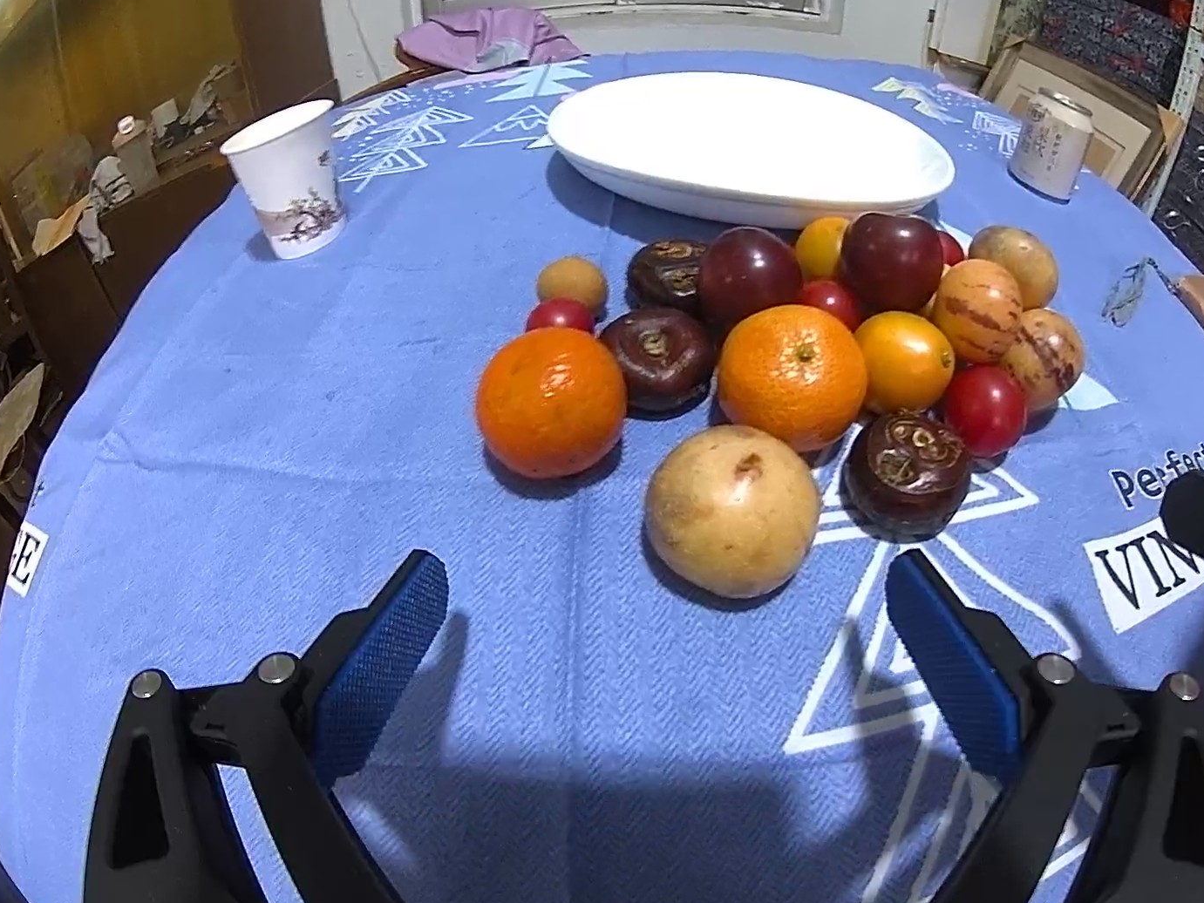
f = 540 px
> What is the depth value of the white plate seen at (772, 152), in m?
around 0.331 m
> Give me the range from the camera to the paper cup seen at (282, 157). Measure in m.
around 0.216 m
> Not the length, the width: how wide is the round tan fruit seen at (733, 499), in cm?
around 4.4 cm
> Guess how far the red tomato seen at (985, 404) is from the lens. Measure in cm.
around 15.9 cm
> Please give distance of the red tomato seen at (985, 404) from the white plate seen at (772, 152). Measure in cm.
around 24.6 cm
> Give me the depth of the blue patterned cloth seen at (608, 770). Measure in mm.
around 107 mm
